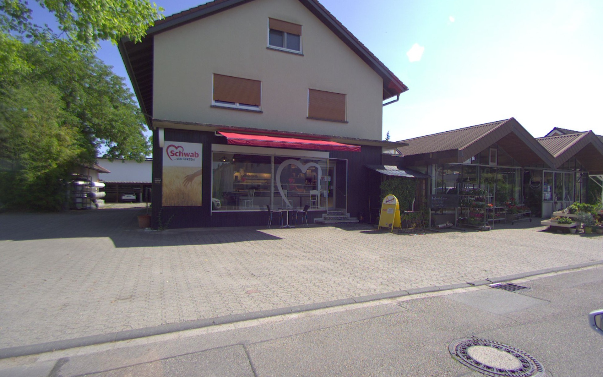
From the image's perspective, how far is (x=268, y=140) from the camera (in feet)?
31.5

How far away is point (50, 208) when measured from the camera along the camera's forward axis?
53.6ft

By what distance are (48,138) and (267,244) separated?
14.2 metres

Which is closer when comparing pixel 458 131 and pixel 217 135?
pixel 217 135

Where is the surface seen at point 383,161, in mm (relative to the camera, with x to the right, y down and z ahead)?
(3880, -1372, 14963)

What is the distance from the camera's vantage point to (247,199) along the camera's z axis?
13.1 metres

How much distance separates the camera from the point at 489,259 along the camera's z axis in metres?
7.45

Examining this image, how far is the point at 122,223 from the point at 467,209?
15905 mm

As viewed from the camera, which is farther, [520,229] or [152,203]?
[520,229]

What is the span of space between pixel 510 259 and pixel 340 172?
8.19 m

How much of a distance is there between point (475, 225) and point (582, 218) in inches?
156

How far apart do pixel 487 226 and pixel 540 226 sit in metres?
2.39

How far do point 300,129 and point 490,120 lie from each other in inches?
356

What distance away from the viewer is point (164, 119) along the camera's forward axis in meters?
10.4

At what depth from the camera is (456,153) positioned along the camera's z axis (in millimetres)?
12541

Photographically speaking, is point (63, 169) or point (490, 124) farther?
point (63, 169)

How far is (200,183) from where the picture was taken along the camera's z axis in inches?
461

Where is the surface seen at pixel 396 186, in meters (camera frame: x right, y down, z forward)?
(4.00, -0.18, 13.39)

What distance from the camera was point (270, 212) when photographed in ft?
42.1

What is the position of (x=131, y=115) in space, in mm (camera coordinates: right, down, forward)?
(-16106, -6729, 28843)

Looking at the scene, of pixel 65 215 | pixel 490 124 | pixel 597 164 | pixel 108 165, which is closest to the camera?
pixel 490 124

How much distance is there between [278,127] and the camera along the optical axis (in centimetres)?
1289

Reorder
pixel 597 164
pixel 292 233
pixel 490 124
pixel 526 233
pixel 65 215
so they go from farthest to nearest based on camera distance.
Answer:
pixel 597 164 → pixel 65 215 → pixel 490 124 → pixel 526 233 → pixel 292 233
